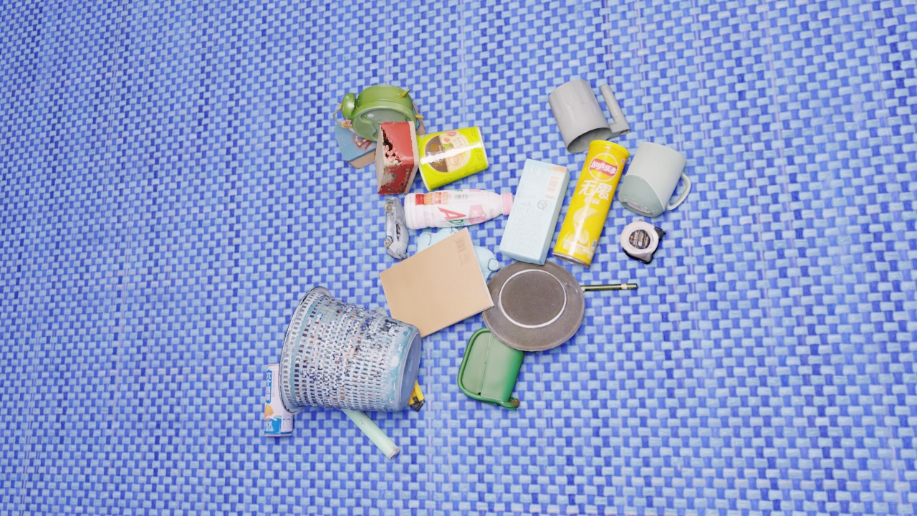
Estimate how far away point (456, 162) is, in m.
1.16
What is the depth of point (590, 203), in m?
1.10
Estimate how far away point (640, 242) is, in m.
1.11
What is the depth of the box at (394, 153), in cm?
120.5
